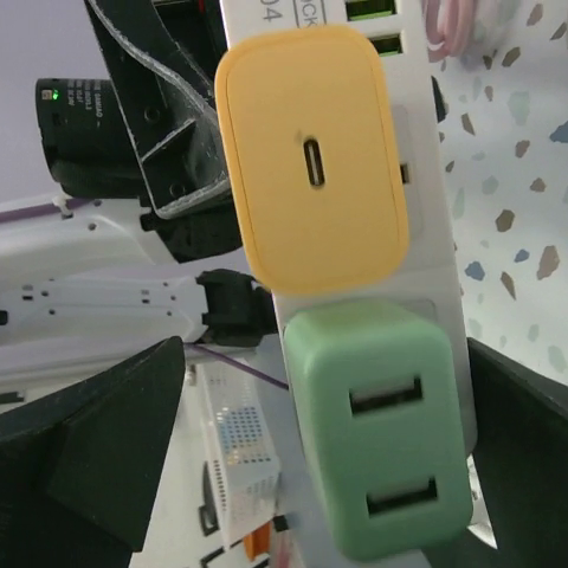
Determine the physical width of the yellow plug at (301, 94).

3.2cm

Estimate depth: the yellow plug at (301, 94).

8.6cm

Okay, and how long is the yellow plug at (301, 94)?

4.9cm

